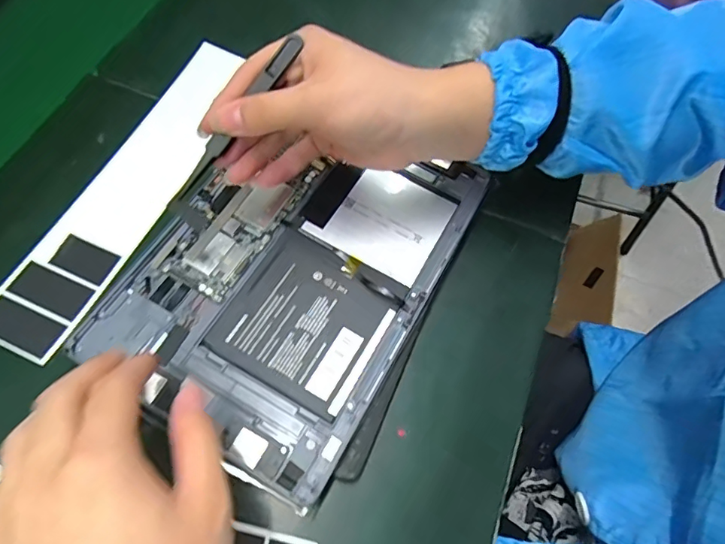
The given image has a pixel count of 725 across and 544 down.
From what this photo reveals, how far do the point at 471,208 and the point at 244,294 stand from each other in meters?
0.166

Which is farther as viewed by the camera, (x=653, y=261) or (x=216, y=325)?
(x=653, y=261)

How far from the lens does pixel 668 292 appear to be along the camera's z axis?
1163mm

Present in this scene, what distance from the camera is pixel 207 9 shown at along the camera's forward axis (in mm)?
429

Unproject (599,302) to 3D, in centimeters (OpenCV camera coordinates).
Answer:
(42.6, 5.5, 90.4)

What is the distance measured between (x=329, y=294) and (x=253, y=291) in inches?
1.85

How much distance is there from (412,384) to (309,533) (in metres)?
0.099

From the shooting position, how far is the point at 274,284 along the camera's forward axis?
314mm

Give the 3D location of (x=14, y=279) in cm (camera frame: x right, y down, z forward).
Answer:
(-22.1, 0.5, 31.9)

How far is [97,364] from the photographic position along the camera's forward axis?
0.753ft

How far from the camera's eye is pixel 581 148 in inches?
12.26

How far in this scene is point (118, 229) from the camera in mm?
340

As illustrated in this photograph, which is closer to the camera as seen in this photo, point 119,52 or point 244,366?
point 244,366

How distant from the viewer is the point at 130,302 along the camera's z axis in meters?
0.301

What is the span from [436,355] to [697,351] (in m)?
0.159

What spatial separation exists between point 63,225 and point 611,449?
0.401 m

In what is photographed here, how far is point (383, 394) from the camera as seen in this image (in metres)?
0.291

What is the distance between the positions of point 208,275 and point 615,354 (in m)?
0.386

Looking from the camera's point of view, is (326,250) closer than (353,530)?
No

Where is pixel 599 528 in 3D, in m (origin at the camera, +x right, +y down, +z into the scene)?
(0.142, 0.153, 0.299)

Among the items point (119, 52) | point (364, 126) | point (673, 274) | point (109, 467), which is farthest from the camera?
point (673, 274)

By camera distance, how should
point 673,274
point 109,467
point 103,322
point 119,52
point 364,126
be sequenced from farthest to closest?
point 673,274 → point 119,52 → point 103,322 → point 364,126 → point 109,467

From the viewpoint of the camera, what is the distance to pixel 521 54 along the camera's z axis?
0.918ft
